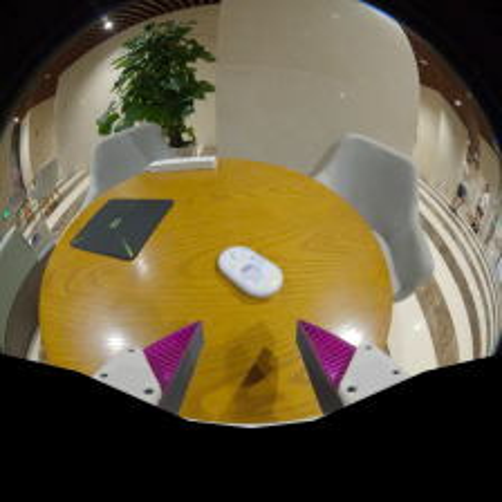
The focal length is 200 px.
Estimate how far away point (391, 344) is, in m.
0.951
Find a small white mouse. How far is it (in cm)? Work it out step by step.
Pixel: (245, 267)
Endpoints: (238, 286), (261, 258)
Apparent size = √((261 − 238)² + (286 − 258)²) = 36 px
Real size ≈ 5.2 cm
Depth = focal length × real size ÷ apparent size = 200 × 5.2 ÷ 36 = 28.9 cm
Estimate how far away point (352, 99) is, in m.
0.755
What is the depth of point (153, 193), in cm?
47.2
